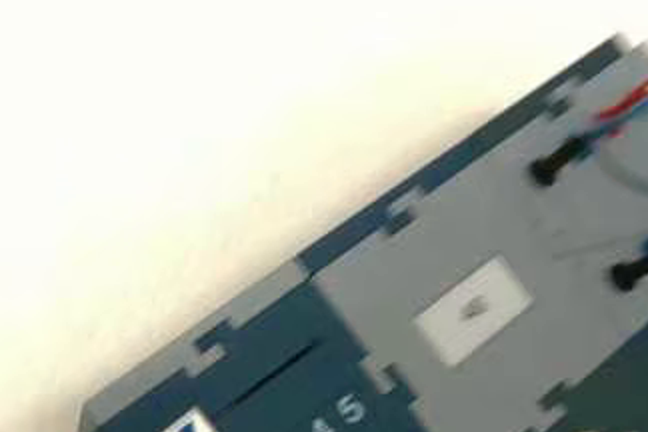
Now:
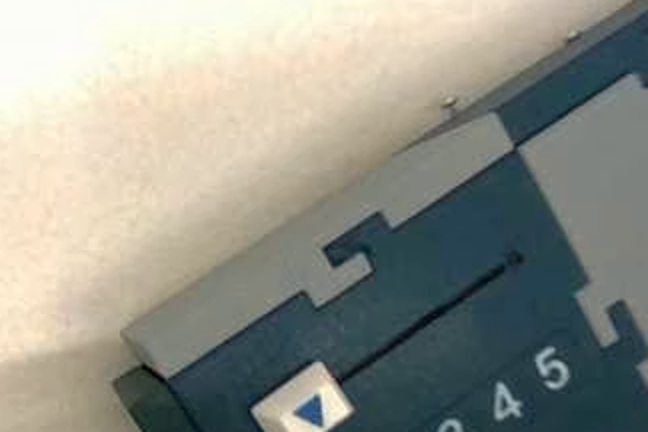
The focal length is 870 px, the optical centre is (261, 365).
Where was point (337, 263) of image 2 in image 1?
[203, 350]
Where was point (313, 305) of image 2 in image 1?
[190, 376]
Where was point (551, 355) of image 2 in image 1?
[349, 400]
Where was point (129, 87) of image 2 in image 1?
[74, 276]
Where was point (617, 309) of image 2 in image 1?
[389, 369]
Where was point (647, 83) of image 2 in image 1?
[390, 233]
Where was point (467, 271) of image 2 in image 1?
[286, 351]
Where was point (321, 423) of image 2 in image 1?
out of view
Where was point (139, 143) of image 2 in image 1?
[83, 311]
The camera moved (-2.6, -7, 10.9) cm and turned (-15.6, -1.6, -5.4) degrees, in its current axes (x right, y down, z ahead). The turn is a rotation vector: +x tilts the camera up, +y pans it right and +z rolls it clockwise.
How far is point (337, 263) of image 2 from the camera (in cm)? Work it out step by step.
In image 1: (203, 350)
Lens distortion: small
Without the rotation = (203, 350) rotated by (15.6, 1.6, 5.4) degrees = (239, 102)
Shift in y = 102 - 263 = -161 px
Pixels from centre = 102 - 365 = -263 px
Depth = (focal length * move down - pixels from centre * move ahead) / shift = (870 * (-7) - (-263) * 10.9) / (-161) = (-6090 - (-2866.7)) / (-161) = -3223.3 / (-161) = 20.0 cm
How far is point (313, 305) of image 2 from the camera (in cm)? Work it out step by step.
In image 1: (190, 376)
Lens distortion: small
Without the rotation = (190, 376) rotated by (15.6, 1.6, 5.4) degrees = (223, 129)
Shift in y = 129 - 305 = -176 px
Pixels from centre = 129 - 365 = -236 px
Depth = (focal length * move down - pixels from centre * move ahead) / shift = (870 * (-7) - (-236) * 10.9) / (-176) = (-6090 - (-2572.4)) / (-176) = -3517.6 / (-176) = 20.0 cm
